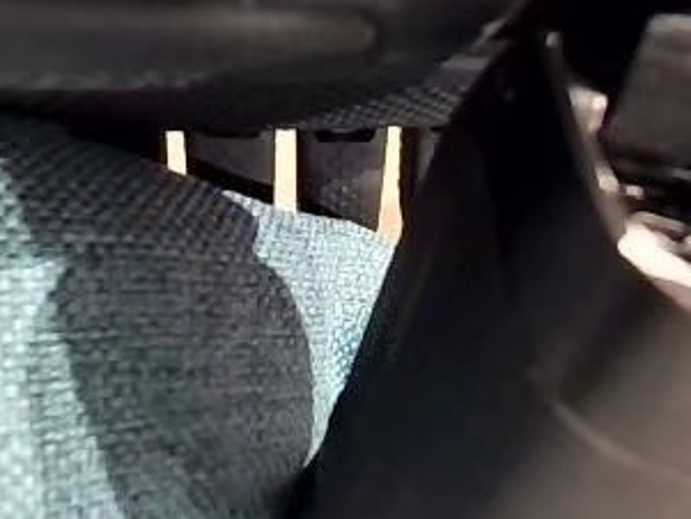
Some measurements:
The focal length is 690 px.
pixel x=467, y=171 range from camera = 6.5 centimetres
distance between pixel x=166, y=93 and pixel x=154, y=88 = 0.2 centimetres
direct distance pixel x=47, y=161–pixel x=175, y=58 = 2.2 centimetres
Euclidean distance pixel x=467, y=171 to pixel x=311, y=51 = 1.8 centimetres
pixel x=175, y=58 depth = 6.4 centimetres
